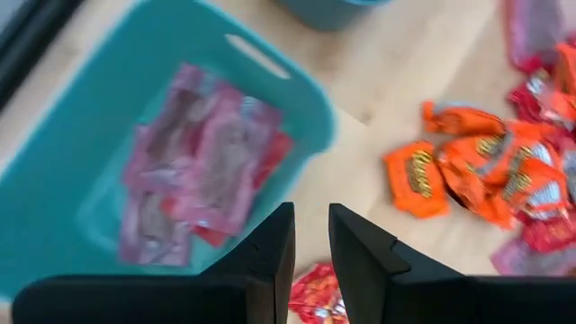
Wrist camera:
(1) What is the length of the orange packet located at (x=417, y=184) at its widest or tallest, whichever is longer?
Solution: Probably 7.0 centimetres.
